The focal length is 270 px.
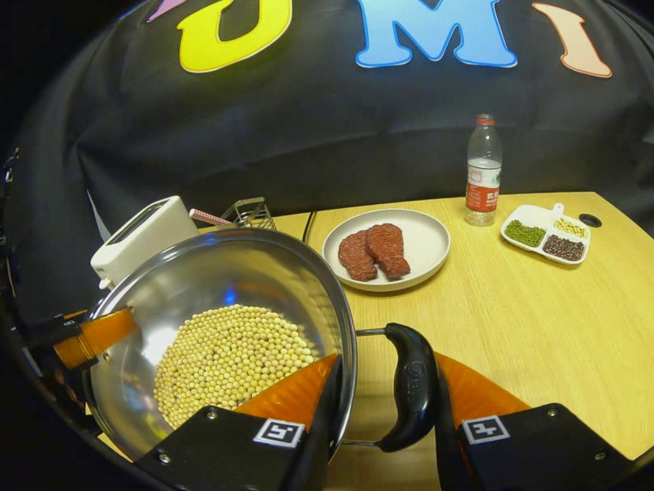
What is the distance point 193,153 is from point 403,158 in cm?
49.3

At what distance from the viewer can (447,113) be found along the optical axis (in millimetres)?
434

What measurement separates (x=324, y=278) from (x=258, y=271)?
9.4cm

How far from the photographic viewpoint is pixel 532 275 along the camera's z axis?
29.2cm

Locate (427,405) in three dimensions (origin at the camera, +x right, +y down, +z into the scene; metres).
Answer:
(0.038, 0.076, 0.083)

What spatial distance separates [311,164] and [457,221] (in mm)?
337

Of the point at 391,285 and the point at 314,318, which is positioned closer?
the point at 314,318

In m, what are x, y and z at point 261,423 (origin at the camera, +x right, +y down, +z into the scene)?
(-0.026, 0.067, 0.067)

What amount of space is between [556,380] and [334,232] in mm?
418

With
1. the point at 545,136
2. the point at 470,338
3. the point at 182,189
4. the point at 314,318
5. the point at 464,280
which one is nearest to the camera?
the point at 314,318

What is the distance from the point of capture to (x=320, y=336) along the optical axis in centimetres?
18.3

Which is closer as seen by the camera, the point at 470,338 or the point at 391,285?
the point at 470,338

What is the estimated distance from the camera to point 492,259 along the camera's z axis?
34.6 cm

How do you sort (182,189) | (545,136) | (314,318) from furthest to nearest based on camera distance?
(182,189) → (545,136) → (314,318)

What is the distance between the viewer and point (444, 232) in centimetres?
39.2

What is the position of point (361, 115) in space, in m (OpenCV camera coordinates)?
(0.059, -0.304, 0.472)

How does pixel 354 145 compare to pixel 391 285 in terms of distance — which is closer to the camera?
pixel 391 285

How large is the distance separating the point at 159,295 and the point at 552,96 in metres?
0.806

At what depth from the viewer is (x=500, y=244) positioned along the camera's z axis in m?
0.368

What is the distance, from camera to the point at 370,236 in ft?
1.366

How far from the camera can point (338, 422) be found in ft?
0.284

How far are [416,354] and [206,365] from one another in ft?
0.603

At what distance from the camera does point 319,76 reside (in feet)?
1.400
